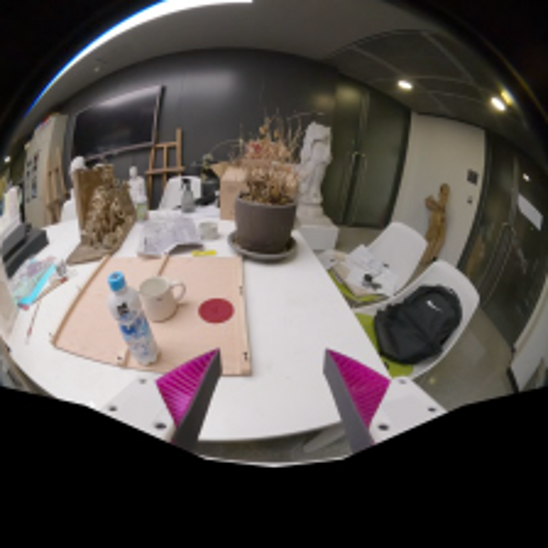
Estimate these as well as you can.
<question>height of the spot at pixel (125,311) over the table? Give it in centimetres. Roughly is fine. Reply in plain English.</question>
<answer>Its height is 16 cm.</answer>
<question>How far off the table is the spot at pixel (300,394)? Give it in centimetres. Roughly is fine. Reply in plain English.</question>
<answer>Its height is 0 cm.</answer>
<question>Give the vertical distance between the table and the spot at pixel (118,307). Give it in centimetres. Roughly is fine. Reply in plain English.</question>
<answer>Its height is 17 cm.</answer>
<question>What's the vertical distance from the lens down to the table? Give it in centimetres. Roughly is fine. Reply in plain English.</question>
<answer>The camera is at 39 cm.</answer>
